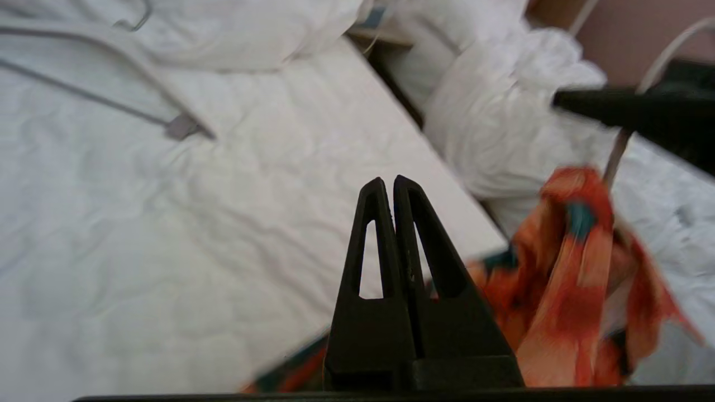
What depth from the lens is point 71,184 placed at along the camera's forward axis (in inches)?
18.50

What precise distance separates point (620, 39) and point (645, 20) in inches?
5.30

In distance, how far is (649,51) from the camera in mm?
2061

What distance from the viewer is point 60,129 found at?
522mm

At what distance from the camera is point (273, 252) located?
1.668ft

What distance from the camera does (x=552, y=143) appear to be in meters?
1.12

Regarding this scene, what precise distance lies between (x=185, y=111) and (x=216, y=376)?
45.8cm

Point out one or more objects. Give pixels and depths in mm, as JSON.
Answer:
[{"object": "pillow", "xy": [251, 34], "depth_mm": 764}]

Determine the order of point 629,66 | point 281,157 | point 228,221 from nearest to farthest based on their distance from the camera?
point 228,221, point 281,157, point 629,66

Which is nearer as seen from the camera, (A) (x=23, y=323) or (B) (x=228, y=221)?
(A) (x=23, y=323)

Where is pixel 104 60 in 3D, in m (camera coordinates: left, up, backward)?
(0.450, 0.256, -0.643)

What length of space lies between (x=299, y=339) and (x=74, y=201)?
333 millimetres

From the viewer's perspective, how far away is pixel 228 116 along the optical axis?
0.68m

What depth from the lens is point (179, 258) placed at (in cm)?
45.4

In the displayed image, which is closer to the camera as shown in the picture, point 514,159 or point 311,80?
point 311,80

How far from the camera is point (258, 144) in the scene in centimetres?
65.7

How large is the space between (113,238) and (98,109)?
0.26m

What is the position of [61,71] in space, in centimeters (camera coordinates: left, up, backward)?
(48.7, 21.8, -59.5)
